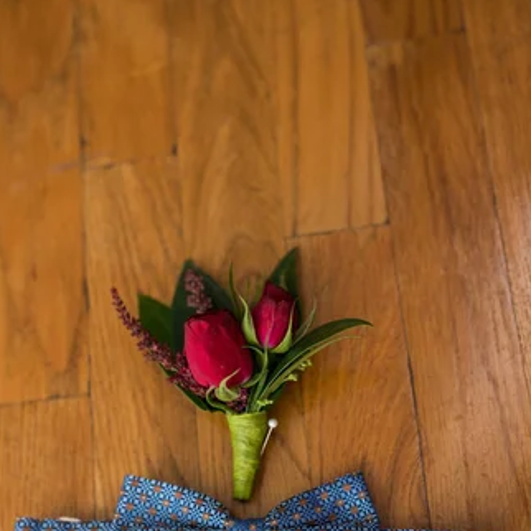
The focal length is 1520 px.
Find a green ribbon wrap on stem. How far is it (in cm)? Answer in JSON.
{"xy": [246, 449], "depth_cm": 70.8}
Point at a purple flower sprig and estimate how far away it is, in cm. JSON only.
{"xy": [157, 350], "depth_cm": 68.9}
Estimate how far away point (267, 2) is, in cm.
80.8
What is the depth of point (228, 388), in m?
0.693
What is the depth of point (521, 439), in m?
0.714
